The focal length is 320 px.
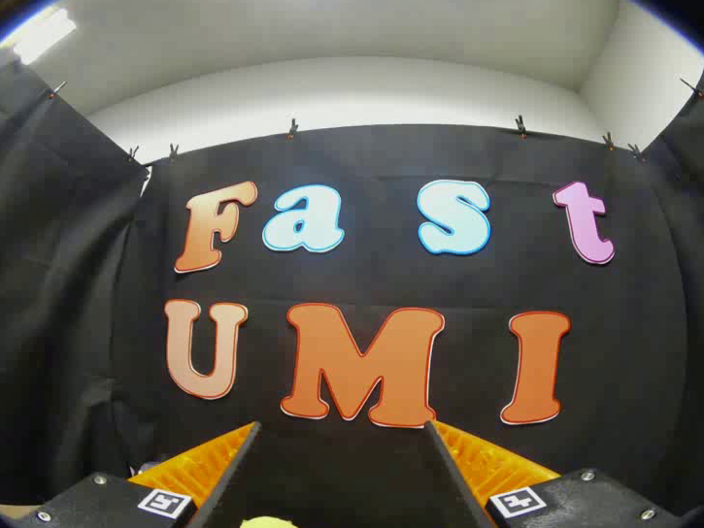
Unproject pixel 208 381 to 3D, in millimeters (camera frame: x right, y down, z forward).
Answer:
(-408, 372, 776)

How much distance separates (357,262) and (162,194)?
3.082ft

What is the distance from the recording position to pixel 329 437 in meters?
0.647

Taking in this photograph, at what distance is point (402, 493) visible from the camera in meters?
0.553

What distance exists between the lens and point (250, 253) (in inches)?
35.26

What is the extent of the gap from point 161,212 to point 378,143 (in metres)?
0.871

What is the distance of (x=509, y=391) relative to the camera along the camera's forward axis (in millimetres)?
604

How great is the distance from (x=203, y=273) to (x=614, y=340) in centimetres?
118.7

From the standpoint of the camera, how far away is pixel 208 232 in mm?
972

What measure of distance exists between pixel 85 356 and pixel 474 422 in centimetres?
123.9

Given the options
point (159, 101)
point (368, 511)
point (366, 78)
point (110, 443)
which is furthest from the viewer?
point (159, 101)

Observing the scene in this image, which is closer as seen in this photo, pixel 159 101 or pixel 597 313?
pixel 597 313

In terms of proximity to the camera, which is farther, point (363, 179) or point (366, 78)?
point (366, 78)

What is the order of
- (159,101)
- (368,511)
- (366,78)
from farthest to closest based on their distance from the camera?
(159,101) → (366,78) → (368,511)

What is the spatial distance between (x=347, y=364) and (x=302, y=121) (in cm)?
111.8

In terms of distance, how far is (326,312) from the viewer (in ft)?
2.507

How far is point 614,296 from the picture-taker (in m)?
0.616

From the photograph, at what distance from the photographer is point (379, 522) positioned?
1.712 feet

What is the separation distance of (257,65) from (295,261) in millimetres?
2091

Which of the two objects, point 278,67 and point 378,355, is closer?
point 378,355

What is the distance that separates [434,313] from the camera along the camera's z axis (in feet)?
2.316

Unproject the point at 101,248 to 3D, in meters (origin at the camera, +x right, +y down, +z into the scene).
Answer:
(-0.996, -0.102, 0.988)

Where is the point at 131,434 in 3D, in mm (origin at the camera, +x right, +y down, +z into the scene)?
(-784, 660, 762)
